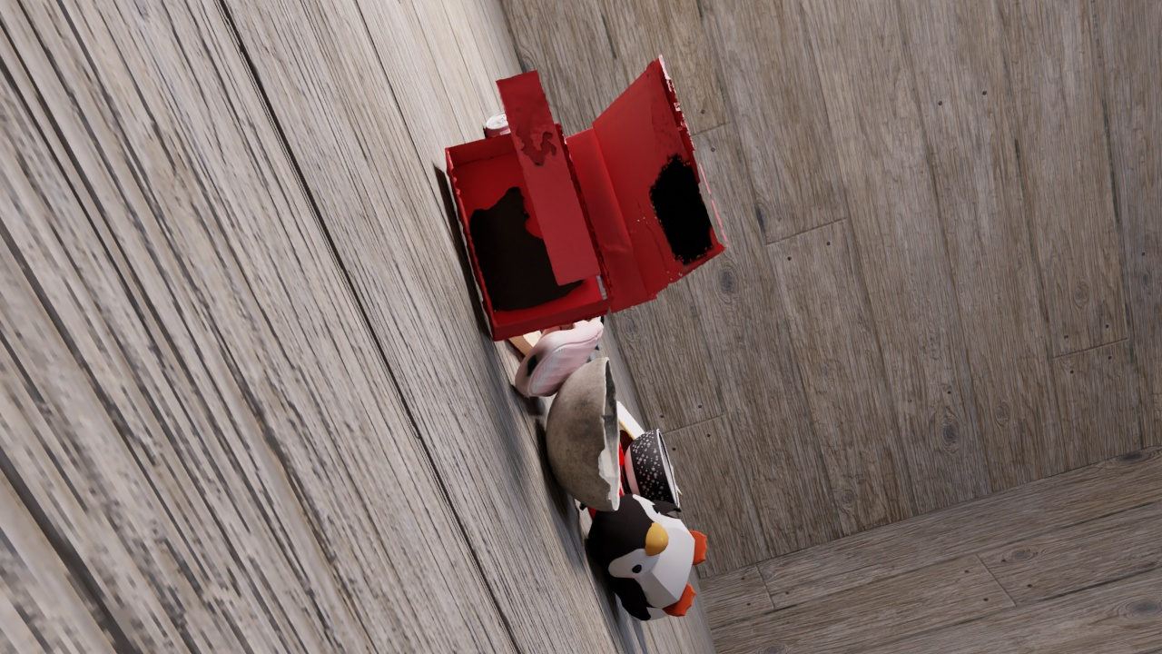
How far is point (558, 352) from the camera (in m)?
0.96
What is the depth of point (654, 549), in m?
1.02
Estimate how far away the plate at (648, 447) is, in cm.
140.5
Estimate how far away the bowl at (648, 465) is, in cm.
121.9
